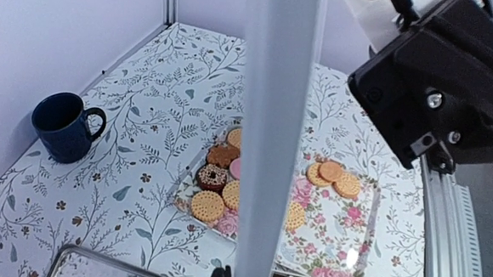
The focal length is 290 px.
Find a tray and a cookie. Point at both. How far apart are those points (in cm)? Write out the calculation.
Tray: pixel (327, 250), depth ≈ 37.7 cm
Cookie: pixel (206, 204), depth ≈ 39.8 cm
Offset in the image plane ≈ 18.4 cm
Depth offset = 39.8 - 37.7 = 2.1 cm
Distance = sqrt(offset in the image plane^2 + depth offset^2) = sqrt(18.4^2 + 2.1^2) = 18.5 cm
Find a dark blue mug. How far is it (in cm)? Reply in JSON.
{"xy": [59, 118], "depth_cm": 42.4}
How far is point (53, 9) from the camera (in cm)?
41.5
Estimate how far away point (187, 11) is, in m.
0.801
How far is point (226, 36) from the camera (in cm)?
76.5
